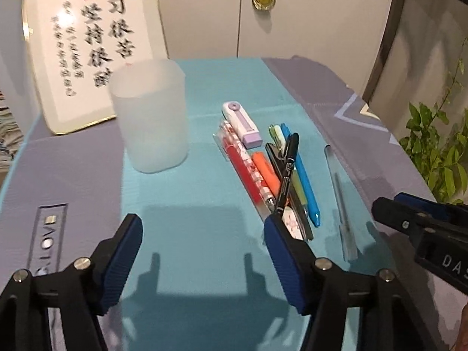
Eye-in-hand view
Operator: The frosted cup at 146,91 — how wide is it in reality? (Unit: mm) Just the number.
Robot: 62
